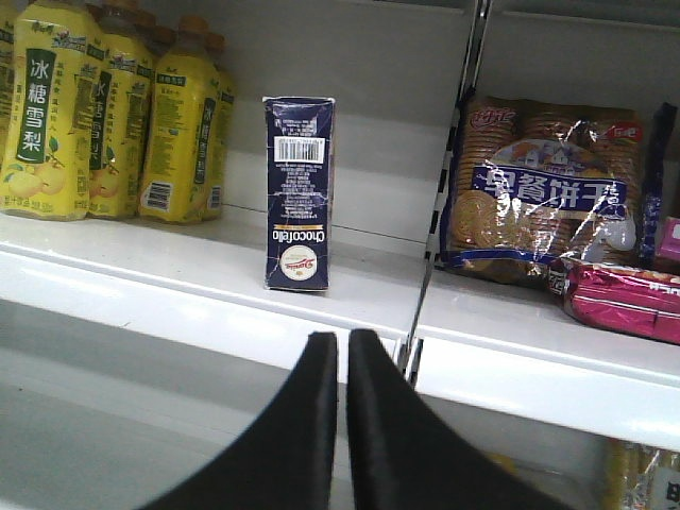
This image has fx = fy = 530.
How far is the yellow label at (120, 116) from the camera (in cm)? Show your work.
Physical size ≈ 16.8 cm
Opposite edges: (110, 217), (128, 37)
Size in the image = √((128 − 110)² + (217 − 37)²) = 181 px
Distance from the camera = focal length × physical size ÷ size in the image = 530 × 16.8 ÷ 181 = 49.2 cm
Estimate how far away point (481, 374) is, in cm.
26.2
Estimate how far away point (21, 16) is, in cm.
42.4
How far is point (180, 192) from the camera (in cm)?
54.6
